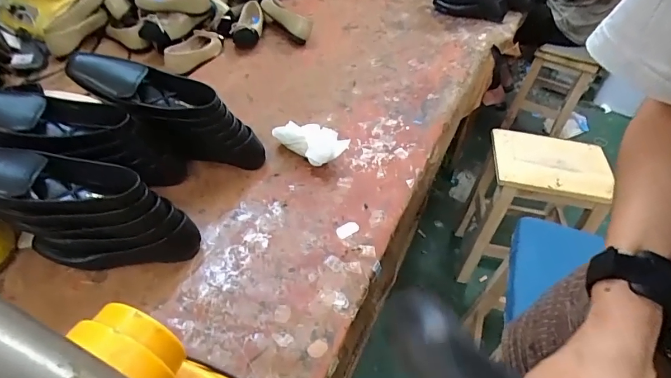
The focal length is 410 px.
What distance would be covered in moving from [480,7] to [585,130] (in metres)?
1.230

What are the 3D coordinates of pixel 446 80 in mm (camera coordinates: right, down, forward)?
(282, -275, 1052)

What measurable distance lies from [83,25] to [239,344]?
3.195 ft

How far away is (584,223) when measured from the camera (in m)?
1.134

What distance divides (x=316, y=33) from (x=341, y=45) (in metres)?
0.088

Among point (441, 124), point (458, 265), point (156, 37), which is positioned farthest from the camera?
point (458, 265)

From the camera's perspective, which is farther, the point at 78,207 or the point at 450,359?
the point at 78,207

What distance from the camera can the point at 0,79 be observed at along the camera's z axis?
3.040ft

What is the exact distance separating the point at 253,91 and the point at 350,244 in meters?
0.460

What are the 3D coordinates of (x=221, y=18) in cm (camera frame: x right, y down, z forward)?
(-31.9, -47.7, 116.0)

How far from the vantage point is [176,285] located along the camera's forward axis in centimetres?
61.2

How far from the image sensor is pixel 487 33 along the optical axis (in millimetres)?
1224

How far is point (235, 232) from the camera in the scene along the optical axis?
0.684 meters

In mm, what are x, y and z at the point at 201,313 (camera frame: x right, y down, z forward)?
(-188, 174, 580)

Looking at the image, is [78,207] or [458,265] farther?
[458,265]

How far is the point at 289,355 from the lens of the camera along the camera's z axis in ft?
1.796

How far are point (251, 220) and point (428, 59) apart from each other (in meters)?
0.689

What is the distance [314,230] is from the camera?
69.9 cm

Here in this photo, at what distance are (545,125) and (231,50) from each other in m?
1.650

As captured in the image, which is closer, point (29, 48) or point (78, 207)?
point (78, 207)

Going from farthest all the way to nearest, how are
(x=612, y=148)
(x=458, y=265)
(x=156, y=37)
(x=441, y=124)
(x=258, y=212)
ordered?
(x=612, y=148)
(x=458, y=265)
(x=156, y=37)
(x=441, y=124)
(x=258, y=212)

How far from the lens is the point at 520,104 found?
1788mm

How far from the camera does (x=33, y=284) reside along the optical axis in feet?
1.918
